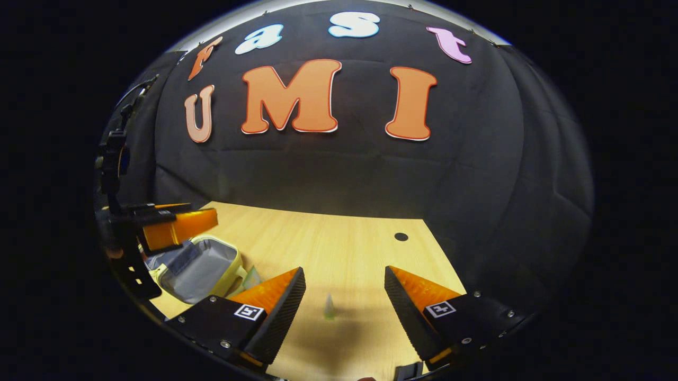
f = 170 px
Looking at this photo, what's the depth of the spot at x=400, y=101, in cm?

The spot at x=400, y=101 sits about 43.1cm away.

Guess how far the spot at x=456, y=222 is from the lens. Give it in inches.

Its depth is about 23.6in.

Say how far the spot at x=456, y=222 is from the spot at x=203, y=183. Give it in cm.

Straight line: 118.9cm.

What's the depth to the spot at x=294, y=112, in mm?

Somewhere near 469mm.

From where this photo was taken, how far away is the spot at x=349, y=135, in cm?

About 50.9cm from the camera.

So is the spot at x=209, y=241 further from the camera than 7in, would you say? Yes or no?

Yes.

